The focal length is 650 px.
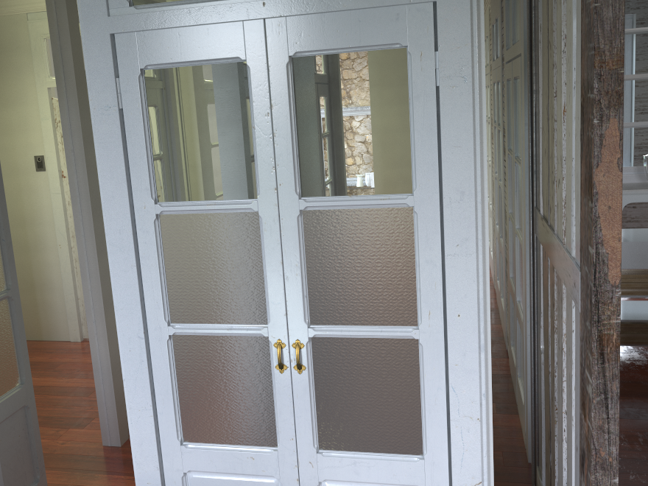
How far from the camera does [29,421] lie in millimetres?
3054

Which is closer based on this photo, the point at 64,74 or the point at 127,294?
the point at 127,294

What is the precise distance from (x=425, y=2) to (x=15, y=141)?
4.55 m

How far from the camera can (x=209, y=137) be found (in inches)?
83.1

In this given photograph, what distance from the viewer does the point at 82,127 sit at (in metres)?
3.47

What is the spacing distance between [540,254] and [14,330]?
2.37m

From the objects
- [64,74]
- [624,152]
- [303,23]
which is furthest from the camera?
[624,152]

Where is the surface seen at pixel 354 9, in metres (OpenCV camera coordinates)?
(0.09, -0.70, 1.92)

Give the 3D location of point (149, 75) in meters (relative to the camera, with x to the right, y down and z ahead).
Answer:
(-0.57, -0.55, 2.10)

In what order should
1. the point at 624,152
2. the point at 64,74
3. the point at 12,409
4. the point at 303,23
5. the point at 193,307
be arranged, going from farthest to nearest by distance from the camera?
the point at 624,152 > the point at 64,74 > the point at 12,409 > the point at 193,307 > the point at 303,23

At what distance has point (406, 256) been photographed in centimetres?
207

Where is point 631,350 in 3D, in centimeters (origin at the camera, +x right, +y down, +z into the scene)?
(222, 77, 482)

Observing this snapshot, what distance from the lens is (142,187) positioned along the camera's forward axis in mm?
2181

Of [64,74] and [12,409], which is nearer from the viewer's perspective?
[12,409]

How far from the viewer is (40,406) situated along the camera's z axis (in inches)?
175

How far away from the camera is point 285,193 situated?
209 centimetres

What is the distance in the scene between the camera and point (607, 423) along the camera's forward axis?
69.7 inches

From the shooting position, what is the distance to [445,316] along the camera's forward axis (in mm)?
2098

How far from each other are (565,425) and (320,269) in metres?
1.05

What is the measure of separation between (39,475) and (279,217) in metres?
1.97

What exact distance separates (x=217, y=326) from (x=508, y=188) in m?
2.60

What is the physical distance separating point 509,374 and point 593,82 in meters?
3.26

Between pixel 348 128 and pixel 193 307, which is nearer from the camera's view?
pixel 348 128
